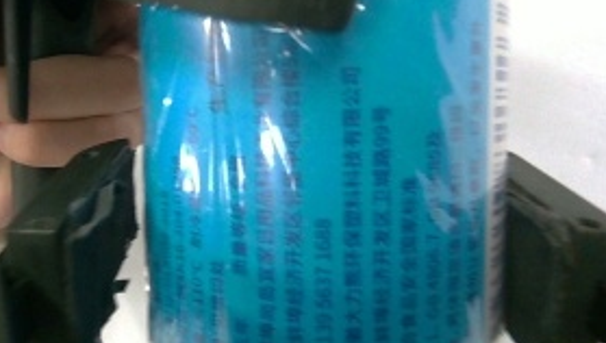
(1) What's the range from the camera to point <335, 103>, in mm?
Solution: 72mm.
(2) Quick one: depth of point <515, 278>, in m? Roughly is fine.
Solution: 0.08m.
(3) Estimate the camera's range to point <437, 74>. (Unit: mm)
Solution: 76mm.
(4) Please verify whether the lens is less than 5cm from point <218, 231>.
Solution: No.
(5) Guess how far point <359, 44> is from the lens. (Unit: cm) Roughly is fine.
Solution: 7cm.
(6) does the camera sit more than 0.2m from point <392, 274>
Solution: No.
